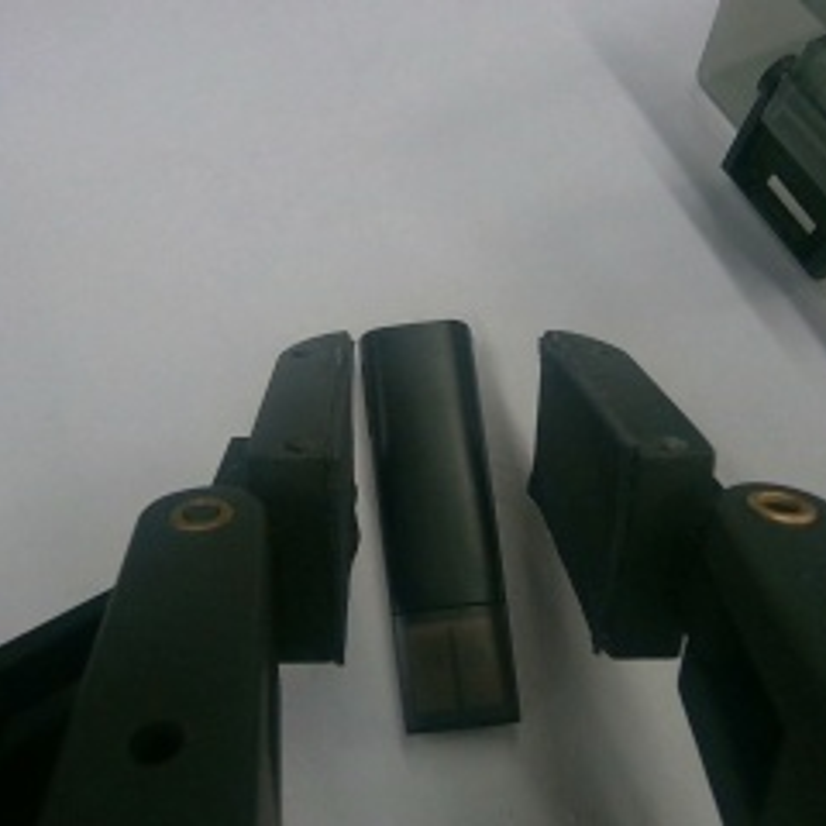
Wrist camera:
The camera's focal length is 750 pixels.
Prompt: Grasp planning: width of the slim dark stick at (x=442, y=517)?
Response: 1.5 cm

Prompt: depth of the slim dark stick at (x=442, y=517)
Response: 10.1 cm

Prompt: How big is the slim dark stick at (x=442, y=517) along its longest side?
Response: 5.7 cm

Prompt: Along the viewing direction, how far away is the black latch at (x=813, y=163)?
Response: 11.3 cm

